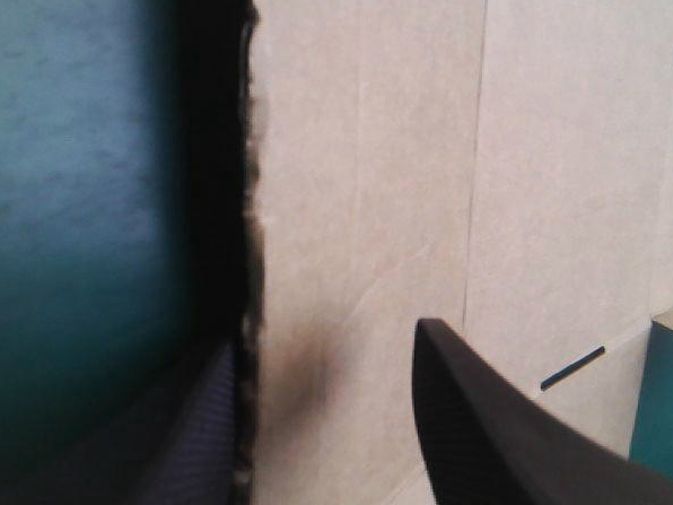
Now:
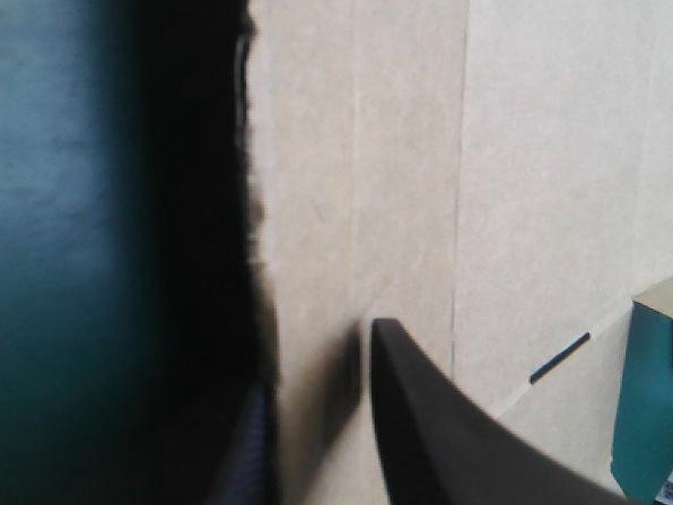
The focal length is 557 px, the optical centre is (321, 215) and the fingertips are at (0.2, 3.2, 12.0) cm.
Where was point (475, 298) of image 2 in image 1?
[487, 297]
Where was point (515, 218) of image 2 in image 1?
[530, 223]
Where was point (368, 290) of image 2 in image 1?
[371, 267]
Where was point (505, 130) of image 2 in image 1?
[521, 136]
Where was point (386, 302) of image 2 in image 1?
[390, 282]
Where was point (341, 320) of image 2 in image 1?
[340, 289]
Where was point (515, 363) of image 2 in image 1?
[526, 367]
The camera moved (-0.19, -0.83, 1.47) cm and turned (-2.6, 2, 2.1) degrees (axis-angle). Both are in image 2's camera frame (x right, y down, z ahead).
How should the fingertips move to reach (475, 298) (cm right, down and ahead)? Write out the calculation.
In image 1: (487, 297)
Lens distortion: small
Without the rotation = (487, 297) rotated by (2.6, -2, -2.1) degrees = (468, 265)
Disparity in y = 265 - 298 = -33 px
Pixels from centre = 265 - 215 = 50 px
Depth = (focal length × move down - pixels from centre × move ahead) / disparity = (557 × (-0.83) - 50 × 1.47) / (-33) = (-462.31 - 73.5) / (-33) = -535.81 / (-33) = 16.2 cm
Right of the camera = (x - centre x) × depth / focal length = (475 - 321) × 16.2 / 557 = 4.5 cm
Down from the camera = (y - centre y) × depth / focal length = (298 - 215) × 16.2 / 557 = 2.4 cm
From the fingertips = (right, down, depth) - fingertips = (4.5, 2.4, 16.2) - (0.2, 3.2, 12.0) = (4.3, -0.8, 4.2) cm
Between the fingers? no
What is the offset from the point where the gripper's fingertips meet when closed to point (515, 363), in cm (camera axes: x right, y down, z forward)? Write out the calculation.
In image 1: (526, 367)
Lens distortion: small
Without the rotation = (526, 367) rotated by (2.6, -2, -2.1) degrees = (507, 331)
Disparity in y = 331 - 363 = -32 px
Pixels from centre = 331 - 215 = 116 px
Depth = (focal length × move down - pixels from centre × move ahead) / disparity = (557 × (-0.83) - 116 × 1.47) / (-32) = (-462.31 - 170.52) / (-32) = -632.83 / (-32) = 19.8 cm
Right of the camera = (x - centre x) × depth / focal length = (515 - 321) × 19.8 / 557 = 6.9 cm
Down from the camera = (y - centre y) × depth / focal length = (363 - 215) × 19.8 / 557 = 5.3 cm
From the fingertips = (right, down, depth) - fingertips = (6.9, 5.3, 19.8) - (0.2, 3.2, 12.0) = (6.7, 2.1, 7.8) cm
Between the fingers? no
